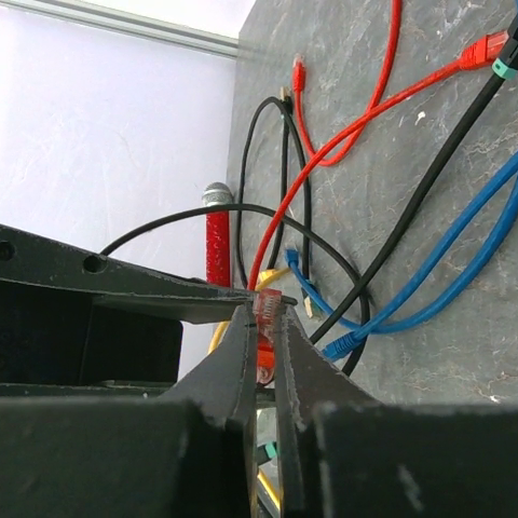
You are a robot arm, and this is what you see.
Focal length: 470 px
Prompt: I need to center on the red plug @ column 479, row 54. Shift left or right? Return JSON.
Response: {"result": "right"}

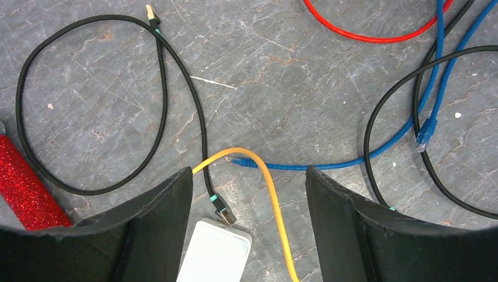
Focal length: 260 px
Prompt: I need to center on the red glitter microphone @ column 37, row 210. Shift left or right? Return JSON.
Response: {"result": "left"}

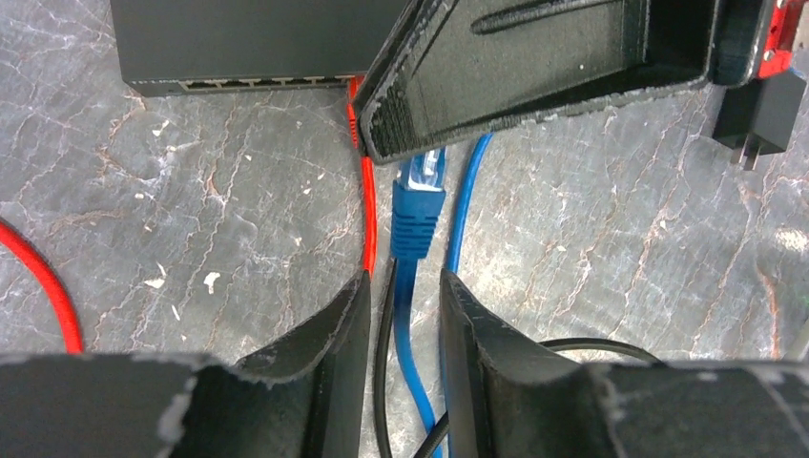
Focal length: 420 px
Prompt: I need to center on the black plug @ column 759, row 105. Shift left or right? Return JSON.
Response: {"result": "right"}

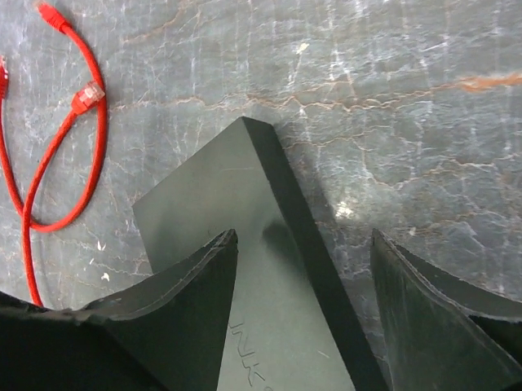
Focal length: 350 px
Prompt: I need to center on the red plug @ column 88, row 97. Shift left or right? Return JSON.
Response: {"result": "left"}

